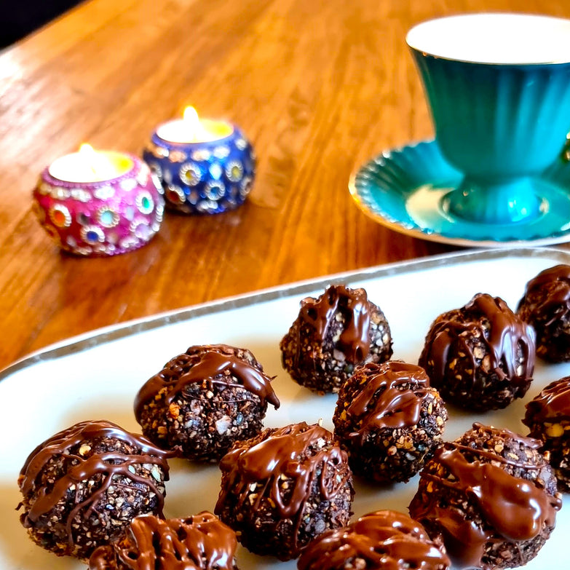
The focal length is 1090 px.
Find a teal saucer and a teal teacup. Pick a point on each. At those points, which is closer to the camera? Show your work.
Teal saucer: pixel (557, 191), depth: about 51.2 cm
Teal teacup: pixel (512, 103), depth: about 44.7 cm
Compare the depths: 44.7 < 51.2
Closer: teal teacup
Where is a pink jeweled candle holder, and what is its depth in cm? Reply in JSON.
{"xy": [99, 202], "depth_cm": 46.7}
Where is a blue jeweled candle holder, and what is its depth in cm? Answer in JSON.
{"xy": [202, 164], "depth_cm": 49.8}
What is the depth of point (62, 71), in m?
0.652
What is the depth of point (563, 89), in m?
0.445
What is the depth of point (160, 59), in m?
0.668
